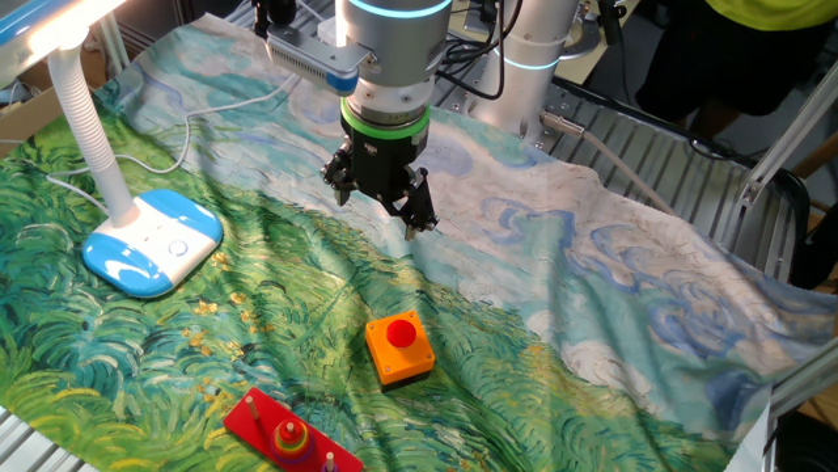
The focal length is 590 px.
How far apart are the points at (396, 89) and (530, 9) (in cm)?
51.7
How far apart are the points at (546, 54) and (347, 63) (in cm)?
57.7
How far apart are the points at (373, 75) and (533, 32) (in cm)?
54.2
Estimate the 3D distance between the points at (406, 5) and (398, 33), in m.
0.030
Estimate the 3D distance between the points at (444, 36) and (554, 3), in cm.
49.2
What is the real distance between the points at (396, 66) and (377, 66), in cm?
1.5
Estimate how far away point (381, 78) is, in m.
0.508
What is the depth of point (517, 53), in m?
1.000
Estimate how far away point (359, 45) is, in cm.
48.9
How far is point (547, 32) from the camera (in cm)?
96.1
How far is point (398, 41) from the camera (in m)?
0.481
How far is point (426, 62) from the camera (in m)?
0.508
